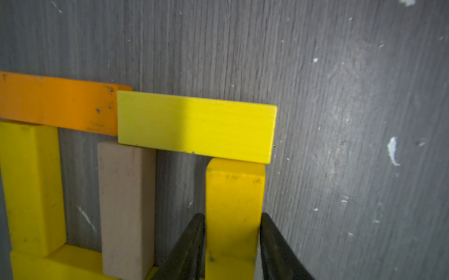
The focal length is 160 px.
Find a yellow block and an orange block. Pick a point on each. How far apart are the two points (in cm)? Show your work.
Yellow block: at (219, 128), depth ≈ 8.3 cm
Orange block: at (66, 103), depth ≈ 9.4 cm
Difference in the image plane ≈ 9.4 cm
Depth difference = 9.4 - 8.3 = 1.1 cm
Distance = √(difference in the image plane² + depth difference²) = √(9.4² + 1.1²) = 9.5 cm
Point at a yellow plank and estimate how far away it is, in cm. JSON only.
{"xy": [74, 263], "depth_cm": 11.3}
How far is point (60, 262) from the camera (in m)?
0.112
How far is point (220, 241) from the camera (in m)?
0.086
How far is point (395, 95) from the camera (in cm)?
8.5
